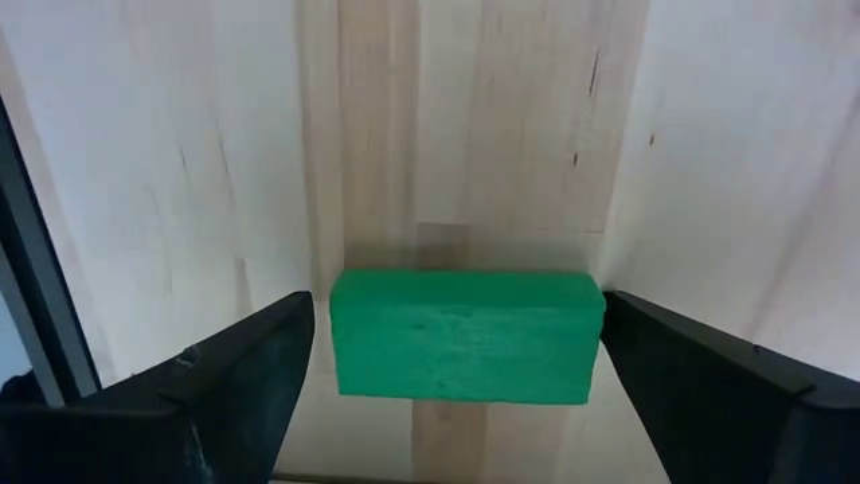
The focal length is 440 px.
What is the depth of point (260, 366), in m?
0.08
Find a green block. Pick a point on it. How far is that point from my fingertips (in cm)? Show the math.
Where the fingertips would meet: pixel (470, 313), depth ≈ 10.9 cm
Green block: pixel (462, 335), depth ≈ 9.3 cm
Ahead = object depth - fingertip depth = 9.3 - 10.9 = -1.6 cm
Right of the fingertips ≈ -0.3 cm
Down from the fingertips ≈ 0.2 cm
Straight-line distance = √(ahead² + right² + down²) = √((-1.6)² + (-0.3)² + 0.2²) = 1.6 cm
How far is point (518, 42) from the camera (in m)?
0.08
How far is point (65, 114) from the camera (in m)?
0.10
